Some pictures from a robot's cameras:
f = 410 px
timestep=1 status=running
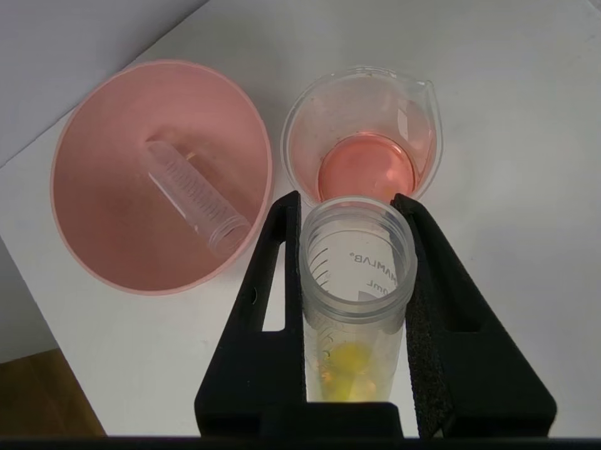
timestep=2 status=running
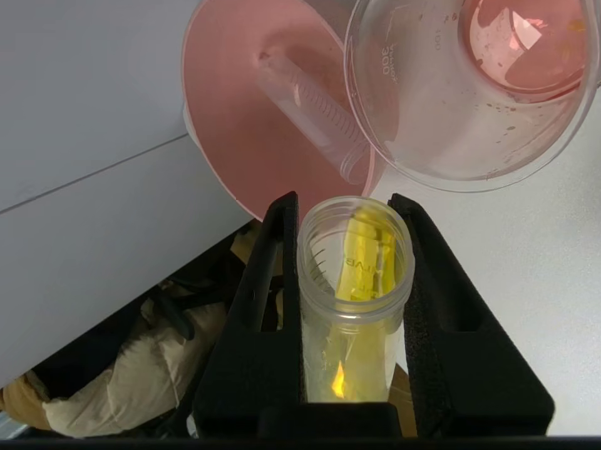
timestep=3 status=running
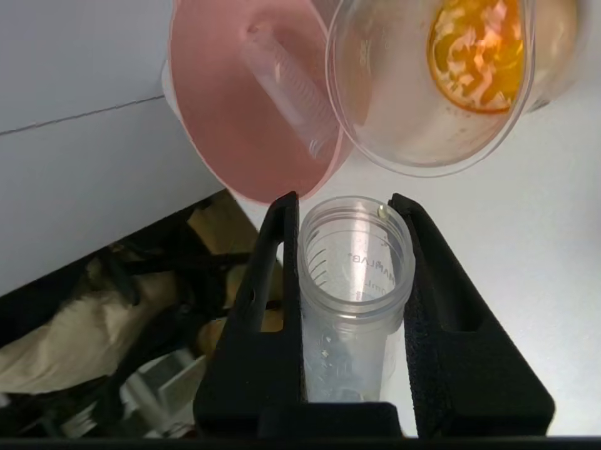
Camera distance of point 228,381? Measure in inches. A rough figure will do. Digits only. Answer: 3
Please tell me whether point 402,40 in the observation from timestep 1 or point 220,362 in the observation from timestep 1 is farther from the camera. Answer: point 402,40 in the observation from timestep 1
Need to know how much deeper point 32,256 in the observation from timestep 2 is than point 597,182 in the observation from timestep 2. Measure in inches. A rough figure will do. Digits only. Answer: 8
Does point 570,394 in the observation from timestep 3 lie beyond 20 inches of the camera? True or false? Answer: false
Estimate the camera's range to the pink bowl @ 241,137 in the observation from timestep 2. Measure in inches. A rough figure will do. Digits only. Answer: 12
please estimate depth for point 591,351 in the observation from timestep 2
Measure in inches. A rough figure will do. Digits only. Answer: 10
